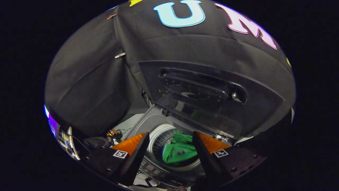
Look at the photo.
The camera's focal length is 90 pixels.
The 3D distance between the surface at (x=143, y=110) and the surface at (x=152, y=35) comes to 97.7 centimetres.
The vector from the surface at (x=206, y=152) to the surface at (x=111, y=100) has a length of 100.5 centimetres.
How much farther the surface at (x=152, y=35) is than the surface at (x=206, y=152) from the camera: 36.1 centimetres.
Between the surface at (x=143, y=110) and the surface at (x=182, y=46), the one closer to the camera is the surface at (x=182, y=46).
The distance between the lens and the surface at (x=155, y=58) is 60.1 centimetres.
Out of the surface at (x=111, y=100) and the surface at (x=207, y=154), the one further from the camera is the surface at (x=111, y=100).
The distance of the surface at (x=207, y=154) from the surface at (x=155, y=58) is about 70.6 centimetres.
